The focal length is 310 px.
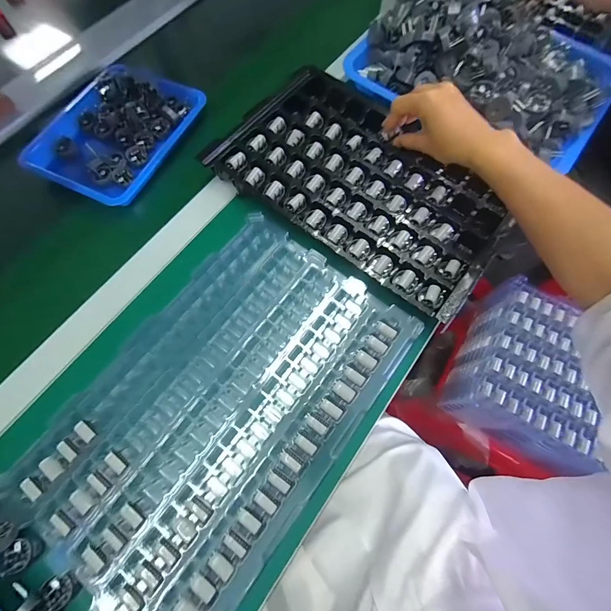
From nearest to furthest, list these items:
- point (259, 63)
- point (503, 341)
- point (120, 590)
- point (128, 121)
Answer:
point (120, 590) < point (128, 121) < point (503, 341) < point (259, 63)

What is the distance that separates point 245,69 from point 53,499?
0.808 meters

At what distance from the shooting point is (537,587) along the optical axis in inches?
8.61

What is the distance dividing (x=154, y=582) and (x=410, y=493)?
31.5 cm

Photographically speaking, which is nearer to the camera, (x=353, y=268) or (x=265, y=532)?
(x=265, y=532)

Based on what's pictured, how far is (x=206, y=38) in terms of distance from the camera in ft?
2.147

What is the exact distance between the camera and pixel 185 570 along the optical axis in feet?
0.863

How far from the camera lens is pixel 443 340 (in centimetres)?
107.0

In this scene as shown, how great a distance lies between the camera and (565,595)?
0.200 m

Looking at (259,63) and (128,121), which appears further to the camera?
(259,63)

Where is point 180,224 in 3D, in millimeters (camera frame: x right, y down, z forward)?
(-157, -102, 394)

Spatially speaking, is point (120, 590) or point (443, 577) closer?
point (120, 590)

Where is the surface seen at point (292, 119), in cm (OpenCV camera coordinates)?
(-1.7, -24.6, 41.5)

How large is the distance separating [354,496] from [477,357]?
28.1 centimetres

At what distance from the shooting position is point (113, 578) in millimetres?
259

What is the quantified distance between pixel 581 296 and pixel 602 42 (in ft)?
1.623

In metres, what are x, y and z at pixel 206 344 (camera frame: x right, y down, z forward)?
(-0.103, 0.040, 0.324)

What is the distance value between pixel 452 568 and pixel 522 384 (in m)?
0.261

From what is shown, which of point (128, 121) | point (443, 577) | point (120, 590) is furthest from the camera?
point (128, 121)

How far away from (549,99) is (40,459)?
68.2cm

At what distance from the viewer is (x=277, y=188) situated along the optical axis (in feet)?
1.244

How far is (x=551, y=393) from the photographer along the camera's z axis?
18.03 inches

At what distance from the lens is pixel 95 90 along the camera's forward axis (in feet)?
1.490
